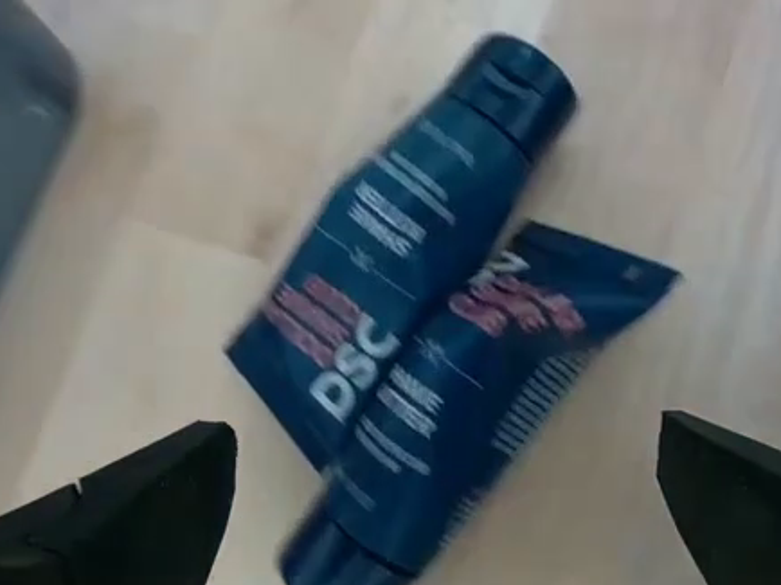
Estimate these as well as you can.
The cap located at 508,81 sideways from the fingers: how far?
Right 1.4cm
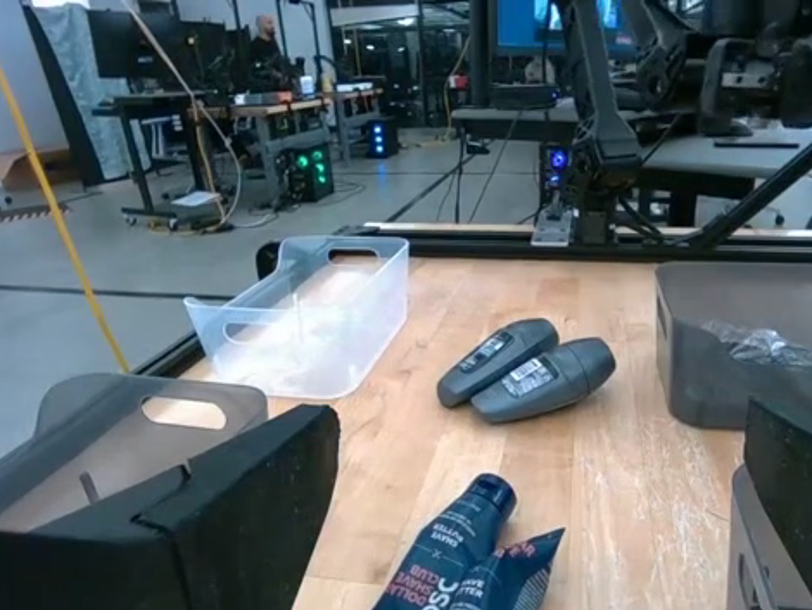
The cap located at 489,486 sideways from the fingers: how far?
Left 1.0cm
